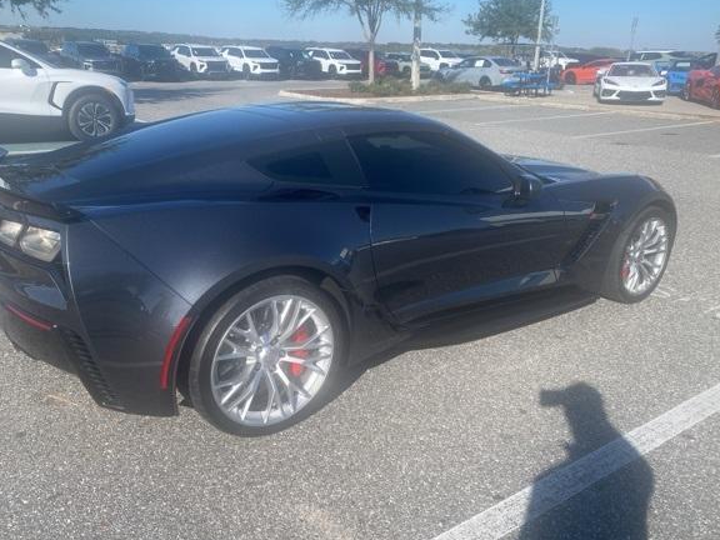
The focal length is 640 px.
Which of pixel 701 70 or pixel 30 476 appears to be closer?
pixel 30 476

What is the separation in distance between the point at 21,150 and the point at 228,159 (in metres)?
8.24

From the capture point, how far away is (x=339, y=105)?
3.76 metres

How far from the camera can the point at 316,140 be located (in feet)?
10.1

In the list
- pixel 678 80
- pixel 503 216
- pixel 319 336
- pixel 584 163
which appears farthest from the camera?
pixel 678 80

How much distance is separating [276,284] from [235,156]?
0.63 metres

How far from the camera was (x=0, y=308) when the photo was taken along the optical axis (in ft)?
9.21

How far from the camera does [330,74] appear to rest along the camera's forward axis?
116ft

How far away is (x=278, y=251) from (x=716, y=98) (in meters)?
20.3

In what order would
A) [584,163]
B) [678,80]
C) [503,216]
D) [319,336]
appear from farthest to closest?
[678,80] → [584,163] → [503,216] → [319,336]

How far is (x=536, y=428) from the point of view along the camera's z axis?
3.00m

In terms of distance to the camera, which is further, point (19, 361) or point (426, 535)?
point (19, 361)

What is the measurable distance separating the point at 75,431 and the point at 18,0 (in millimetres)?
16275

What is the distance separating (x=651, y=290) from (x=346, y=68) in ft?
108

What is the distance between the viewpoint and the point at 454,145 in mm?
3554

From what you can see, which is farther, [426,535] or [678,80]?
[678,80]

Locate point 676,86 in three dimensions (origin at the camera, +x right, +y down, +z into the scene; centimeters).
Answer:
(1260, -728, 2564)

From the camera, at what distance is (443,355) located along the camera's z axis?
3671 millimetres

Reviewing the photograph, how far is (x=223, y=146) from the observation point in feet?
9.69

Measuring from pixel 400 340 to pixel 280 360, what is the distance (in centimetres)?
66

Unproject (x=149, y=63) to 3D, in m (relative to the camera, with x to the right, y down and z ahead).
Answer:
(-9.21, -9.05, 28.20)

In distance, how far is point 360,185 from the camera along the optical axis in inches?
122

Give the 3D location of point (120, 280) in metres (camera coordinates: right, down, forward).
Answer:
(-0.90, 0.04, 2.42)
